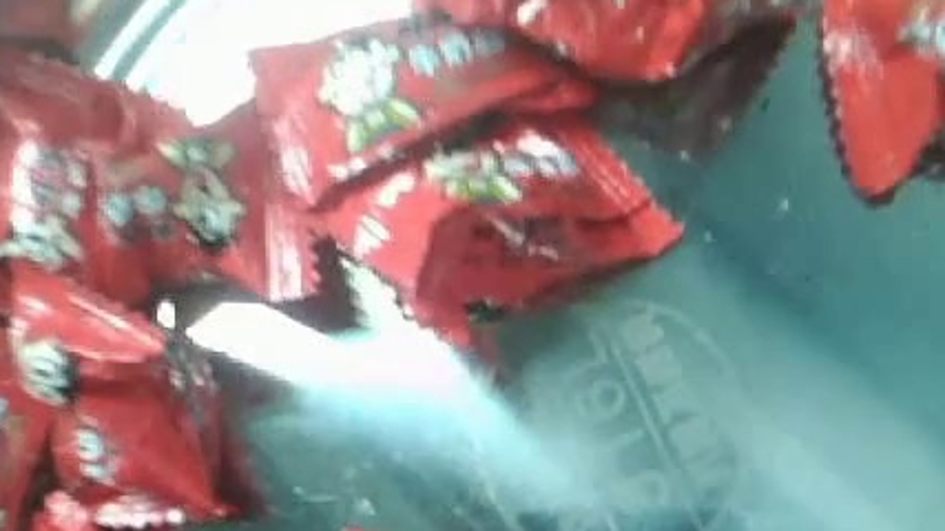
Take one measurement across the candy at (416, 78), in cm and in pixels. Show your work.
Real size ≈ 3.6 cm
Endpoints: (270, 133), (517, 42)
Size in pixels = √((517 - 270)² + (133 - 42)²) = 263 px
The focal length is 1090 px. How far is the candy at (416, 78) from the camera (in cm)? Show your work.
Distance = focal length × real size / size in pixels = 1090 × 3.6 / 263 = 14.9 cm
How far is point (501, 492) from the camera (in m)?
0.155
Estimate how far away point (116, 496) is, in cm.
15.0
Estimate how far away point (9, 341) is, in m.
0.156
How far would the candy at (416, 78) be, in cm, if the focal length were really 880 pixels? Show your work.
Distance = focal length × real size / size in pixels = 880 × 3.6 / 263 = 12.0 cm
